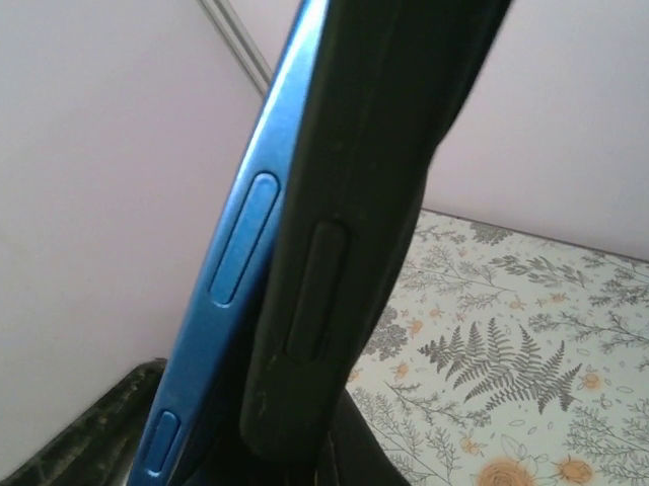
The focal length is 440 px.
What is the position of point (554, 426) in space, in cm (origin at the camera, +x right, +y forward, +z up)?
(19.9, 39.1, -16.0)

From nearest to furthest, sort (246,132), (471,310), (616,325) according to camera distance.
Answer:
1. (616,325)
2. (471,310)
3. (246,132)

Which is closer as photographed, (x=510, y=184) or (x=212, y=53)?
(x=510, y=184)

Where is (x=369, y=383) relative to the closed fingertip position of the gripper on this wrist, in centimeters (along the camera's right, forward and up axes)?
(5.7, 41.2, -12.7)

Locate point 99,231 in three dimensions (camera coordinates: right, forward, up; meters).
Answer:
(-0.332, 0.617, 0.017)

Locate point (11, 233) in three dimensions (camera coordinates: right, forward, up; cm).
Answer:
(-42.2, 55.0, 1.3)

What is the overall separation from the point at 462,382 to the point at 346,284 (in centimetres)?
44.8

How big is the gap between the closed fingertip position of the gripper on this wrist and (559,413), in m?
0.386

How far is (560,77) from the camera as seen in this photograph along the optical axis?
0.378 meters

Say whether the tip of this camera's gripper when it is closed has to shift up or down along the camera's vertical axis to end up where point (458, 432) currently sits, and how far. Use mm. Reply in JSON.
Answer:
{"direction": "down", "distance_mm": 147}

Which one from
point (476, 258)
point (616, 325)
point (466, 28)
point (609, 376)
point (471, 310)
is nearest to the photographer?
point (466, 28)

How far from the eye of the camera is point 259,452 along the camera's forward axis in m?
0.064

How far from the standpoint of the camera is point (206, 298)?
2.43 inches

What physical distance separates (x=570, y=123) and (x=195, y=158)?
50.4 centimetres

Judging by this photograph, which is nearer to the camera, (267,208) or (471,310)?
(267,208)

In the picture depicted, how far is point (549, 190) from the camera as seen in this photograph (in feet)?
1.595

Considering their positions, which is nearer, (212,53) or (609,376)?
(609,376)

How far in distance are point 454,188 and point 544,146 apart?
0.160 metres

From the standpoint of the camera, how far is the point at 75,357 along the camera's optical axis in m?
0.638

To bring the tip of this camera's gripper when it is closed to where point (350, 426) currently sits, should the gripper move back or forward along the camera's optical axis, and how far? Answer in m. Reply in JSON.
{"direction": "back", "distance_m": 0.027}

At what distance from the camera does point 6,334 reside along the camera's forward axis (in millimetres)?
574

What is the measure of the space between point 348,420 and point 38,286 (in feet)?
2.163

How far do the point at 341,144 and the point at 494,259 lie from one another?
0.540 m

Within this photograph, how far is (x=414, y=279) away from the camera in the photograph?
0.584m

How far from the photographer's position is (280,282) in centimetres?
5.4

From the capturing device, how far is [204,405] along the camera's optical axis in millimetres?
65

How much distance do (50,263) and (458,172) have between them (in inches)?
22.51
